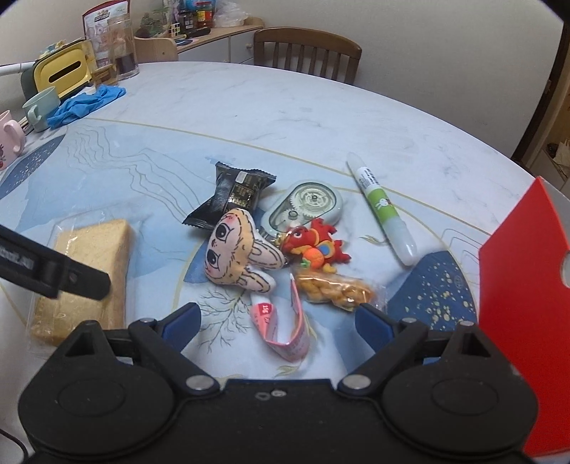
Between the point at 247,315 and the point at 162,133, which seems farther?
the point at 162,133

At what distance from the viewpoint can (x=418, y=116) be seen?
396 mm

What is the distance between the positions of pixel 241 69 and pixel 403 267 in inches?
19.86

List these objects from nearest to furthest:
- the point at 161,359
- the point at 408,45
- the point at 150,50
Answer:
the point at 161,359, the point at 150,50, the point at 408,45

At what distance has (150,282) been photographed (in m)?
0.183

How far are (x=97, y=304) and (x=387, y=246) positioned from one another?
22.8 cm

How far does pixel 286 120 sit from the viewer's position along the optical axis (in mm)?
333

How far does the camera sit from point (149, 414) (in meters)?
0.042

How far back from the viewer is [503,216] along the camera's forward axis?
26.1 centimetres

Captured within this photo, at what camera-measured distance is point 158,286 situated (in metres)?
0.181

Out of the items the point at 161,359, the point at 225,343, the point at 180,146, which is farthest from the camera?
the point at 180,146

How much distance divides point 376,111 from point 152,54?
24.79 inches

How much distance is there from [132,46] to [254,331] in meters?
0.684

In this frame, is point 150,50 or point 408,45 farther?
point 408,45

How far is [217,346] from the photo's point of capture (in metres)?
0.160

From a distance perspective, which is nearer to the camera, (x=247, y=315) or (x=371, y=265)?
(x=247, y=315)

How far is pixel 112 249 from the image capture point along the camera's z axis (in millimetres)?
171

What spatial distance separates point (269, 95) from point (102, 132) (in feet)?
0.904

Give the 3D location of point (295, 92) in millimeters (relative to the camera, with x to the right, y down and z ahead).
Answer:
(25, -257, 399)

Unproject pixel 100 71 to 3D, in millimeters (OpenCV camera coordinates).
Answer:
(-406, -388, 399)

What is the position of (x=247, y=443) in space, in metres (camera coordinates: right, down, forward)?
(-0.006, 0.037, 0.039)

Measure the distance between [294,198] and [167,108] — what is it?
0.951 feet

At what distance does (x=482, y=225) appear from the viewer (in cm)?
24.5
